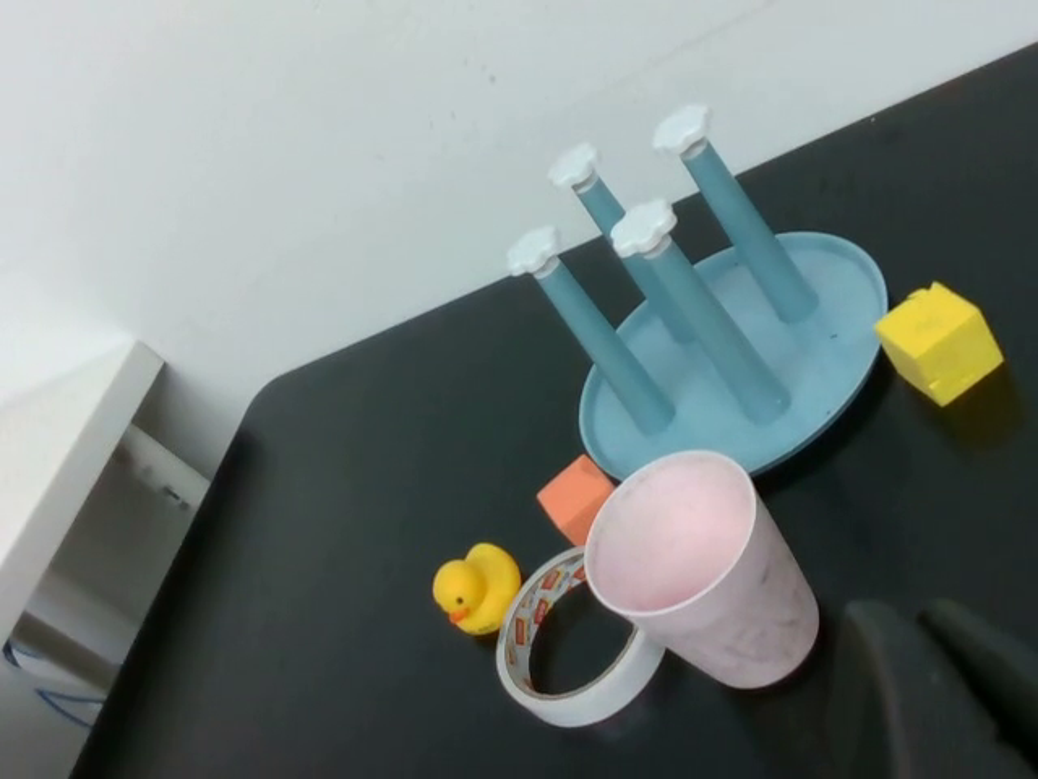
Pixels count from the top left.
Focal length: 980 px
What would the cup measure tip to tip?
[A] 8 centimetres [B] 5 centimetres
A
How wide do my fingers need to spread to hold the cup?
[A] 11 centimetres [B] 6 centimetres [C] 48 centimetres [D] 23 centimetres
B
Who's closer to the camera, the light blue tray or the cup?
[A] the cup [B] the light blue tray
A
